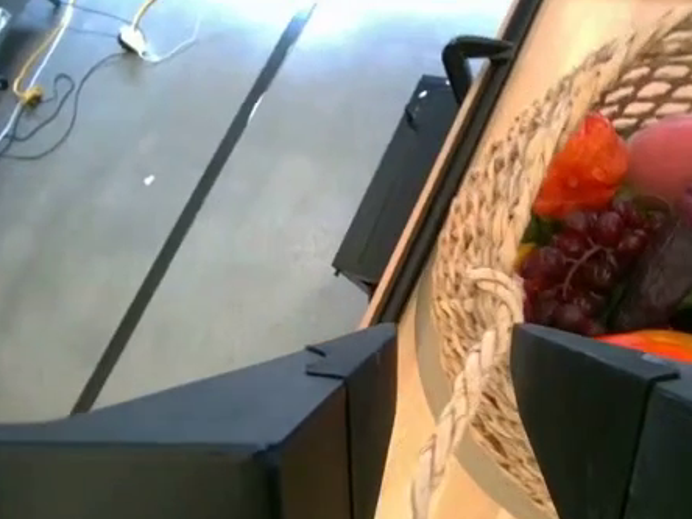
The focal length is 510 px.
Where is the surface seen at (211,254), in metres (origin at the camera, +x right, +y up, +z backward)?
(-0.417, 0.014, -1.651)

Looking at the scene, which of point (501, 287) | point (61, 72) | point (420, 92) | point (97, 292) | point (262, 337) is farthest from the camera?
point (61, 72)

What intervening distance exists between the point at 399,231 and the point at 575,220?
574 millimetres

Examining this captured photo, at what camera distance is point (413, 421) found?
17.38 inches

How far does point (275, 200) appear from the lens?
1627 mm

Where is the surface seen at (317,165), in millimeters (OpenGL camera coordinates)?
(-86, 293, -1612)

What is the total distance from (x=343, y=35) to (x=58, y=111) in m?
1.29

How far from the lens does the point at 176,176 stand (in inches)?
72.08

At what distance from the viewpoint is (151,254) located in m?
1.74

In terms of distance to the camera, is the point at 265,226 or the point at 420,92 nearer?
the point at 420,92

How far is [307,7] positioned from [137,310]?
1.24m

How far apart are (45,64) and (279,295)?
179.5 centimetres

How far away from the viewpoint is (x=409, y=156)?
0.96 metres

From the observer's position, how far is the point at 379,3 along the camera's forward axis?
1.78 m

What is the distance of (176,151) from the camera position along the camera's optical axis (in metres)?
1.88

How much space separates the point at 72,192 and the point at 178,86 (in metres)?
0.56

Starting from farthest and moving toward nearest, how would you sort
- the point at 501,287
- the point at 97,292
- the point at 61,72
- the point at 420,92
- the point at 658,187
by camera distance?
the point at 61,72
the point at 97,292
the point at 420,92
the point at 658,187
the point at 501,287

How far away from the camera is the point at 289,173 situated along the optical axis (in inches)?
64.89

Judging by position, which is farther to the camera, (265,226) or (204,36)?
(204,36)

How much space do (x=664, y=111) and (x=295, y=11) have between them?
1825 millimetres

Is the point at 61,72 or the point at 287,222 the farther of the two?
the point at 61,72

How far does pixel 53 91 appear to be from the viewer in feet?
7.70

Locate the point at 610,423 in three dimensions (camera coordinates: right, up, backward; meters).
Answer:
(0.035, -0.022, -0.063)
